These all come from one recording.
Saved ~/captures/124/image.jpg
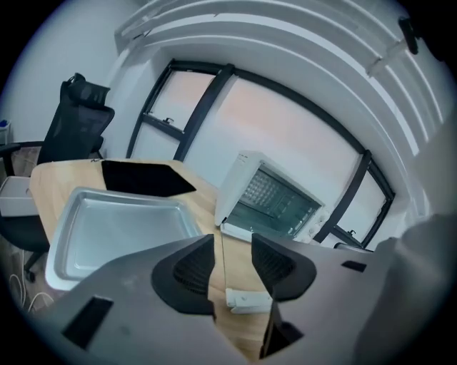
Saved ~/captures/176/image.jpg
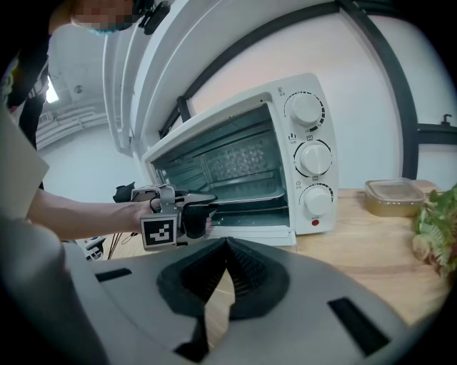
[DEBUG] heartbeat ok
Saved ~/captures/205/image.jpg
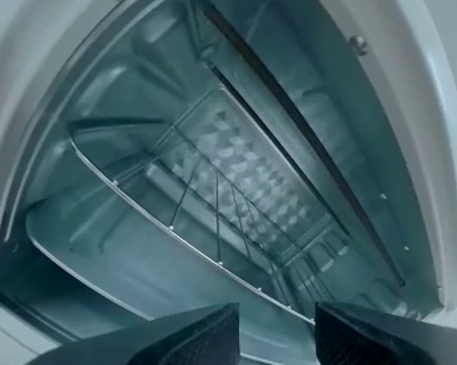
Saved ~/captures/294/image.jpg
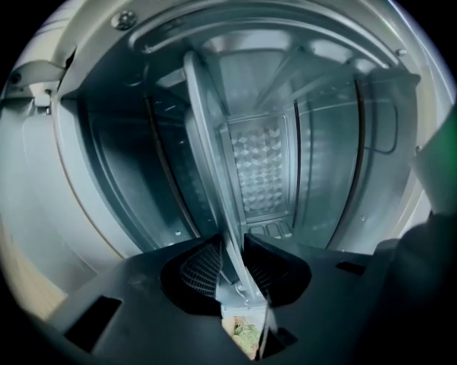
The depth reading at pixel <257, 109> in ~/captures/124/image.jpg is 860 millimetres.
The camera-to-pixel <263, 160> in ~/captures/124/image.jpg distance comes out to 263 millimetres.
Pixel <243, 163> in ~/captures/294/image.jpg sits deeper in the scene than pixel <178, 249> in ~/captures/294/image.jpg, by 197 millimetres.
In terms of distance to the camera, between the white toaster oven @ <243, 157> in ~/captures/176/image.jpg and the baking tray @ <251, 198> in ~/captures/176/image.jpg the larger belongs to the white toaster oven.
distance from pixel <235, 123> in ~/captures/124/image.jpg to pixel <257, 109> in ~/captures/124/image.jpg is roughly 247 millimetres
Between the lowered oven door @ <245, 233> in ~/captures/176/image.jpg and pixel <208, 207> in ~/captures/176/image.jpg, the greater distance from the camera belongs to pixel <208, 207> in ~/captures/176/image.jpg.
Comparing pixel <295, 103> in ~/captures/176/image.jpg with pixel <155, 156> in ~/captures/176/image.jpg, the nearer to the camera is pixel <295, 103> in ~/captures/176/image.jpg.
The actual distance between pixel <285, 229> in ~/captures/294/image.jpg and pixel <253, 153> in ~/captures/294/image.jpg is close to 229 millimetres.
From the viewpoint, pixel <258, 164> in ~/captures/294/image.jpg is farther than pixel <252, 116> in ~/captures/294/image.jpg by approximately 48 millimetres.
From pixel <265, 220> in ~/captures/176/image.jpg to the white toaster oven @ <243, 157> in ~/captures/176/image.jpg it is 256 millimetres.
